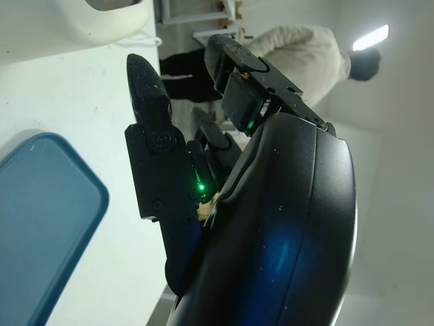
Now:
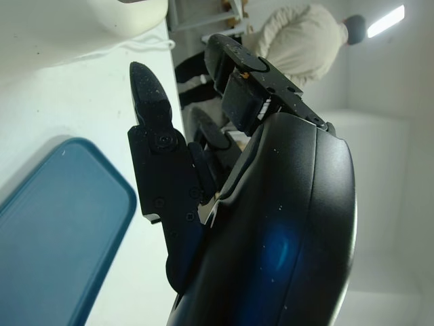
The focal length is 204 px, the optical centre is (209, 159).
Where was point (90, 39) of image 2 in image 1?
[62, 44]
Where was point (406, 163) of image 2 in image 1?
[376, 174]
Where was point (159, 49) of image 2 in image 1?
[145, 45]
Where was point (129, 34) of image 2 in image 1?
[106, 41]
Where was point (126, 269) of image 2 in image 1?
[93, 268]
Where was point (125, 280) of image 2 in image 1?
[91, 279]
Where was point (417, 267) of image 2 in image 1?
[379, 272]
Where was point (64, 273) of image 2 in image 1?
[26, 271]
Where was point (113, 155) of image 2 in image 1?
[87, 152]
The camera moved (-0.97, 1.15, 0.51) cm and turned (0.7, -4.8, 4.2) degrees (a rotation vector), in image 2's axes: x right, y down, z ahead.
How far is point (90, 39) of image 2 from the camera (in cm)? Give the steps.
Same point in image 1: (62, 44)
Lens distortion: small
Without the rotation = (62, 44) rotated by (-0.7, 4.8, -4.2) degrees = (80, 63)
Disparity in y = 63 − 39 = 24 px
Pixels from centre = 63 − 159 = -96 px
Depth = (focal length × move down − pixels from centre × move ahead) ÷ disparity = (204 × 1.15 − (-96) × 0.51) ÷ 24 = (234.6 − (-48.96)) ÷ 24 = 283.56 ÷ 24 = 11.8 cm
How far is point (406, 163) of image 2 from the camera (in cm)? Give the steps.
Same point in image 1: (376, 174)
Lens distortion: small
Without the rotation = (376, 174) rotated by (-0.7, 4.8, -4.2) degrees = (408, 164)
Disparity in x = 408 − 406 = 2 px, too small to triangulate
Depth ≈ 304.3 cm
